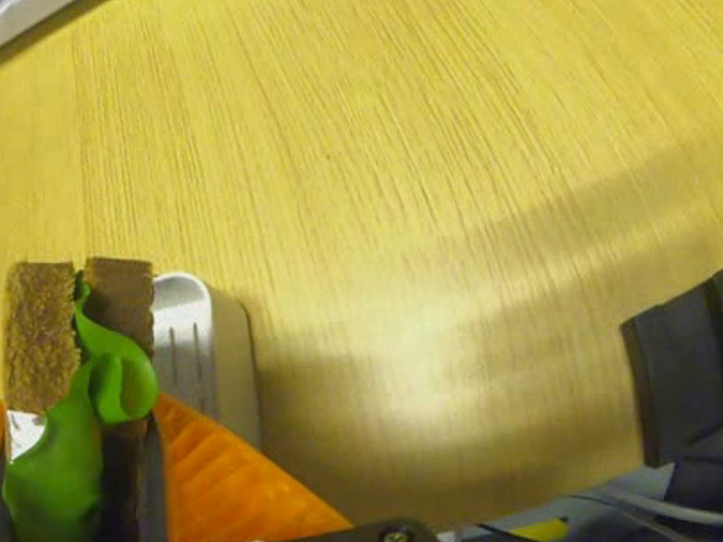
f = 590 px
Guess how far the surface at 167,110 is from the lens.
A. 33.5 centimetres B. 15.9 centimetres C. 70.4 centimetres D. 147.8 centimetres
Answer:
A.
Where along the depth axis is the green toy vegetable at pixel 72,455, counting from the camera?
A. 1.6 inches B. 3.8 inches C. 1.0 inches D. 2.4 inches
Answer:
B.
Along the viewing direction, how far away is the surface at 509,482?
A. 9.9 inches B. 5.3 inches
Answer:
A.
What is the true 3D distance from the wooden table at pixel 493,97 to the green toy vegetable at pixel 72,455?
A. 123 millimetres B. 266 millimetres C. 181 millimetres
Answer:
B.
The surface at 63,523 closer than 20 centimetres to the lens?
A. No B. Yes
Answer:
B.
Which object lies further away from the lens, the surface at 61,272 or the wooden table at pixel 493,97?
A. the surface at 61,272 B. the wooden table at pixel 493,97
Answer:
B.
